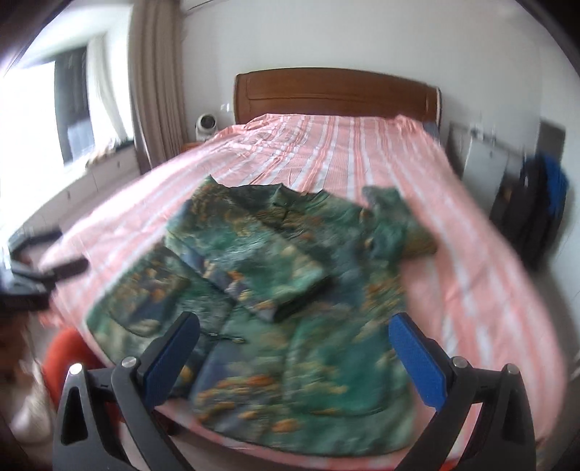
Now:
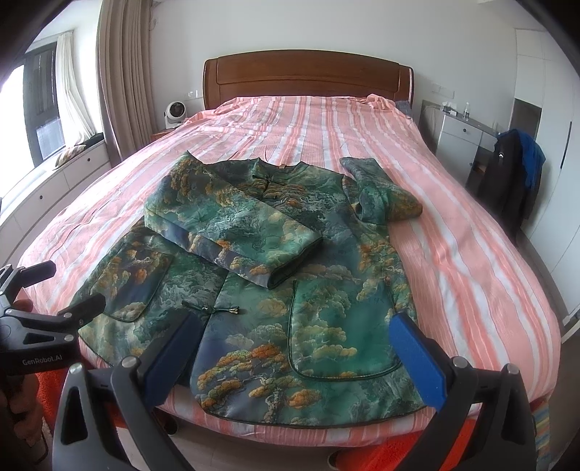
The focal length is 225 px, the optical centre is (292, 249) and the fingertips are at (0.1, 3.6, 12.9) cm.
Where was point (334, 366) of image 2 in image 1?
[322, 401]
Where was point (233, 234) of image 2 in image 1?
[246, 266]
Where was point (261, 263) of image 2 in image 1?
[269, 298]
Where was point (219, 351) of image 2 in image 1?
[220, 375]
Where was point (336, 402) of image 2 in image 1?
[319, 434]
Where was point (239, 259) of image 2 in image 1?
[248, 292]
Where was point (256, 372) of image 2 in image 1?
[251, 397]
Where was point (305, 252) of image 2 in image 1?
[312, 290]
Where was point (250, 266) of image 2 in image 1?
[258, 300]
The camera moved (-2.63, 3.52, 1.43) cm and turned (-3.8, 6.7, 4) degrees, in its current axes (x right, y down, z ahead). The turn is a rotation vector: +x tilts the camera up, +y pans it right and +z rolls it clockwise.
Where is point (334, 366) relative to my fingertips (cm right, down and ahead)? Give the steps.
In image 1: (322, 401)
Lens distortion: too large to triangulate
Depth by eye ≈ 22.6 cm
Right of the camera ≈ 4.7 cm
Down from the camera ≈ 13.2 cm
Offset = (right, down, depth) - fingertips = (4.7, 13.2, 22.6) - (0.1, 3.6, 12.9) = (4.6, 9.6, 9.7) cm
Between the fingers? no
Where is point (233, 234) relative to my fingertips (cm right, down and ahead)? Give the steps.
In image 1: (246, 266)
Lens distortion: small
Corrected for the turn = (246, 266) rotated by (3.8, -6.7, -4) degrees = (219, 256)
Shift in y = 256 - 234 = 22 px
Pixels from centre = 256 - 249 = 7 px
Depth = (focal length * move down - pixels from centre * move ahead) / shift = (225 * 3.52 - 7 * 1.43) / 22 = (792 - 10.01) / 22 = 781.99 / 22 = 35.5 cm
Right of the camera ≈ -9.6 cm
Down from the camera ≈ -2.4 cm
Offset = (right, down, depth) - fingertips = (-9.6, -2.4, 35.5) - (0.1, 3.6, 12.9) = (-9.7, -6.0, 22.6) cm
Between the fingers? no
